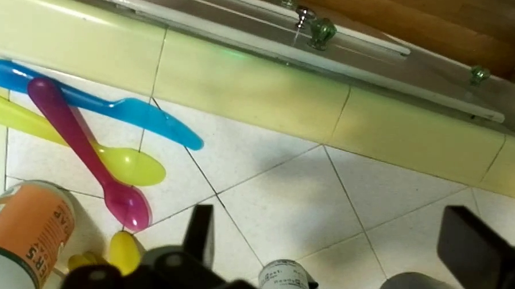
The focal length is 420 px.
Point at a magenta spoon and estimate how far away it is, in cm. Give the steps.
Location: (127, 204)
Endpoints: (30, 82), (146, 227)
Apparent size = √((146 − 30)² + (227 − 82)²) = 186 px
True size ≈ 15.6 cm
Distance = focal length × true size ÷ apparent size = 420 × 15.6 ÷ 186 = 35.2 cm
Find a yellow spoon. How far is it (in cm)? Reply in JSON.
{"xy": [135, 168], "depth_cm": 37.4}
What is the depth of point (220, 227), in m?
0.413
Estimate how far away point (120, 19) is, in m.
0.311
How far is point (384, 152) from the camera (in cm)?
37.5
